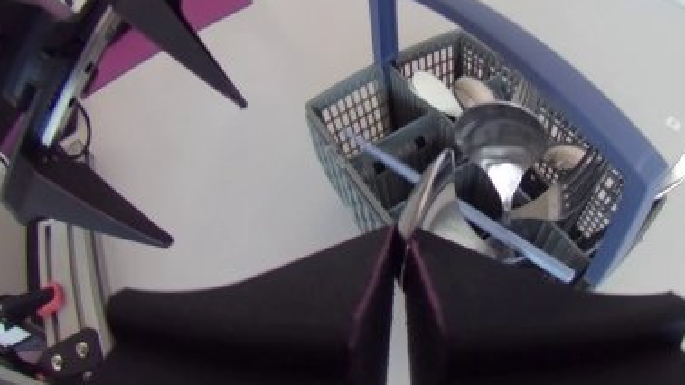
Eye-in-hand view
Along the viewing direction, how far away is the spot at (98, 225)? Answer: roughly 6.7 inches
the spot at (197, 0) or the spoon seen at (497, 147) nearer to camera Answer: the spoon seen at (497, 147)
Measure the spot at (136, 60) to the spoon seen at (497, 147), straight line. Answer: roughly 25.4 inches
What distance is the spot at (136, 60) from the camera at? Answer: roughly 24.2 inches
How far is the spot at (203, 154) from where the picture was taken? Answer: roughly 18.3 inches
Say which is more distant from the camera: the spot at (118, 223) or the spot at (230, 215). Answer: the spot at (230, 215)
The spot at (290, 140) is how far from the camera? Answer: roughly 17.6 inches
